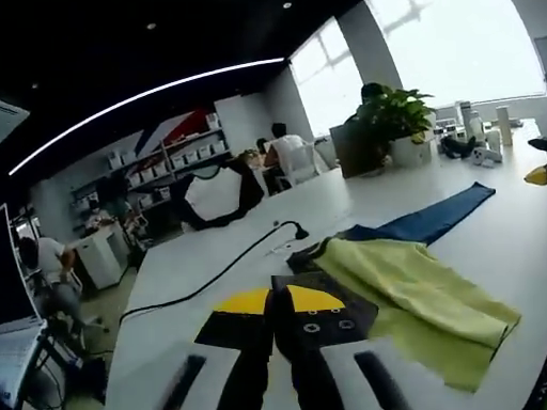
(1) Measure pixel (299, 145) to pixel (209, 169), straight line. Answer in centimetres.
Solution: About 190.7 centimetres.
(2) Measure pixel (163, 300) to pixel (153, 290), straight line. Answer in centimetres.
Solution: About 9.3 centimetres.
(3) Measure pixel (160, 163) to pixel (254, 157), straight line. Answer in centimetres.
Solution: About 272.2 centimetres.
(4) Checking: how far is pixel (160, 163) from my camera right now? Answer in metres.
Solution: About 4.604 metres.
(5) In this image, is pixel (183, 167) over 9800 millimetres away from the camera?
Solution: No.
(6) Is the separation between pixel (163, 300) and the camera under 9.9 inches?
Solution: No.
